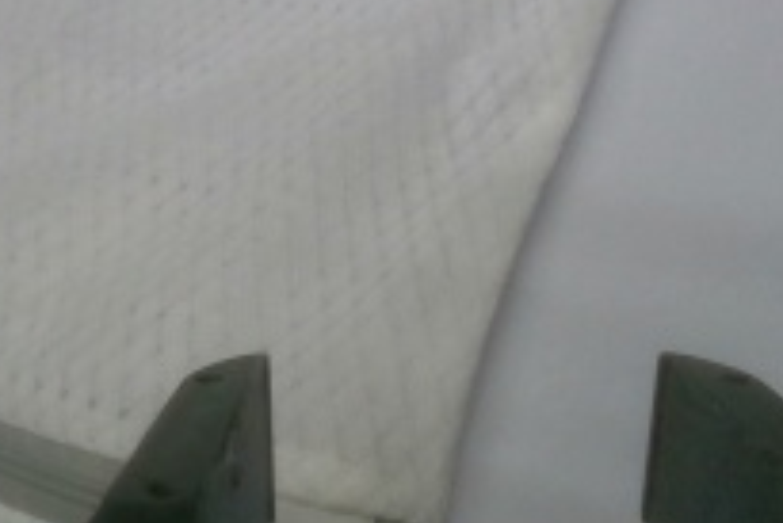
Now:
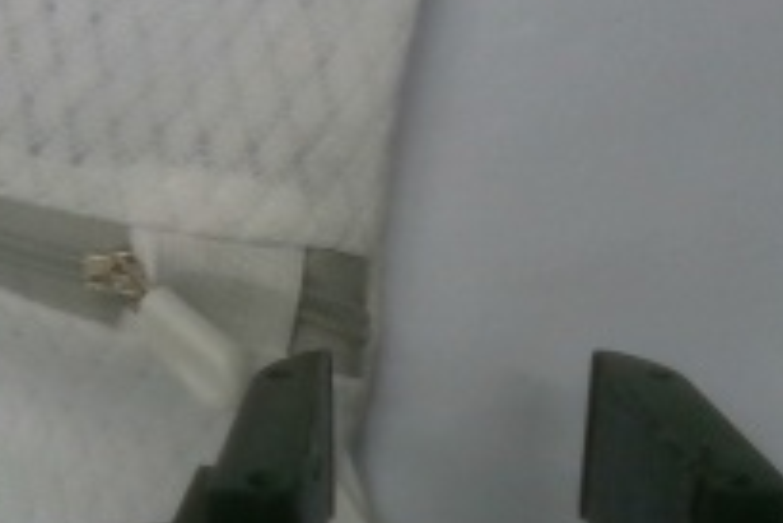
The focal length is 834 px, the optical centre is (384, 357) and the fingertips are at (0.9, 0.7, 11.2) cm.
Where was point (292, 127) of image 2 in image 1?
[373, 418]
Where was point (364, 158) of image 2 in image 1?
[433, 451]
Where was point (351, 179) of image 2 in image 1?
[421, 465]
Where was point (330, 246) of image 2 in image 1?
[397, 519]
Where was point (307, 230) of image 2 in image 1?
[378, 503]
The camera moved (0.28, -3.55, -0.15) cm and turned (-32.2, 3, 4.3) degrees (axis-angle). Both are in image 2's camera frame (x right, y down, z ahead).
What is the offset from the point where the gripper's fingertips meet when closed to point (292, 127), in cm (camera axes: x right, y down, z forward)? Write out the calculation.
Match in image 1: (373, 418)
Lens distortion: small
Without the rotation = (373, 418) rotated by (32.2, -3, -4.3) degrees = (309, -84)
Disparity in y = -84 - 127 = -211 px
Pixels from centre = -84 - 357 = -441 px
Depth = (focal length · move down - pixels from centre · move ahead) / disparity = (834 · (-3.55) - (-441) · (-0.15)) / (-211) = (-2960.7 - 66.15) / (-211) = -3026.85 / (-211) = 14.3 cm
Right of the camera = (x - centre x) · depth / focal length = (292 - 384) · 14.3 / 834 = -1.6 cm
Down from the camera = (y - centre y) · depth / focal length = (127 - 357) · 14.3 / 834 = -3.9 cm
Offset = (right, down, depth) - fingertips = (-1.6, -3.9, 14.3) - (0.9, 0.7, 11.2) = (-2.5, -4.6, 3.1) cm
Between the fingers? no
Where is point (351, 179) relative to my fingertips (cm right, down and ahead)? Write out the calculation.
Match in image 1: (421, 465)
Lens distortion: small
Without the rotation = (421, 465) rotated by (32.2, -3, -4.3) degrees = (367, -30)
Disparity in y = -30 - 179 = -209 px
Pixels from centre = -30 - 357 = -387 px
Depth = (focal length · move down - pixels from centre · move ahead) / disparity = (834 · (-3.55) - (-387) · (-0.15)) / (-209) = (-2960.7 - 58.05) / (-209) = -3018.75 / (-209) = 14.4 cm
Right of the camera = (x - centre x) · depth / focal length = (351 - 384) · 14.4 / 834 = -0.6 cm
Down from the camera = (y - centre y) · depth / focal length = (179 - 357) · 14.4 / 834 = -3.1 cm
Offset = (right, down, depth) - fingertips = (-0.6, -3.1, 14.4) - (0.9, 0.7, 11.2) = (-1.5, -3.8, 3.2) cm
Between the fingers? no
